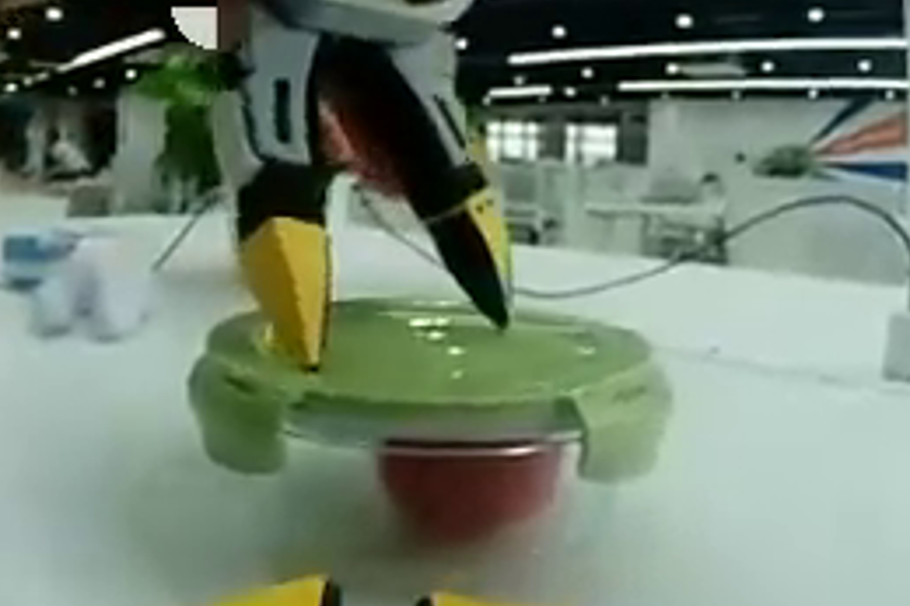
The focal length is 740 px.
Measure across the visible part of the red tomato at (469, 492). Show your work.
Physical size ≈ 6.4 cm
Endpoints: (390, 494), (558, 490)
Apparent size = sqrt((558 - 390)^2 + (494 - 490)^2) = 168 px
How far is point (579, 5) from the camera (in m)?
5.288
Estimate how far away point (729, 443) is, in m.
0.361
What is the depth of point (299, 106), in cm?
26.3
